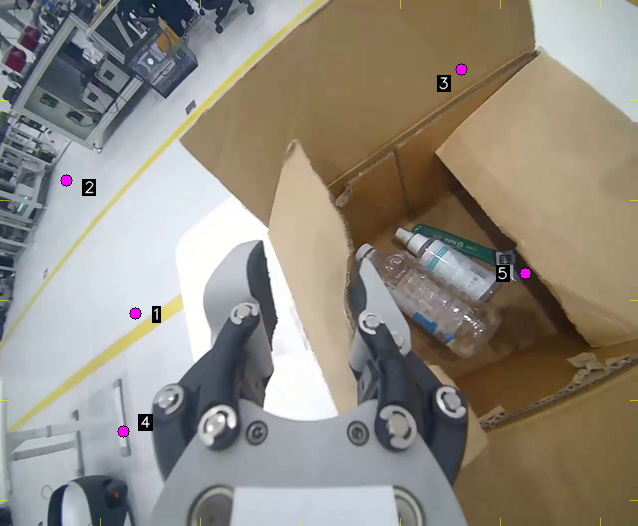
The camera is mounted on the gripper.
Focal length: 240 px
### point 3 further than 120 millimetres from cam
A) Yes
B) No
A)

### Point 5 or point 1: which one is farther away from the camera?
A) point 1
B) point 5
A)

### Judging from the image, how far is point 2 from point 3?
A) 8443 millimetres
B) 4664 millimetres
B)

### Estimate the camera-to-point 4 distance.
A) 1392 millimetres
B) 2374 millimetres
A)

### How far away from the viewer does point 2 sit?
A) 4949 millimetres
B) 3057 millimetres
B)

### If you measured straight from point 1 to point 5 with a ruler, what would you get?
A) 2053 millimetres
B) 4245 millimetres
A)

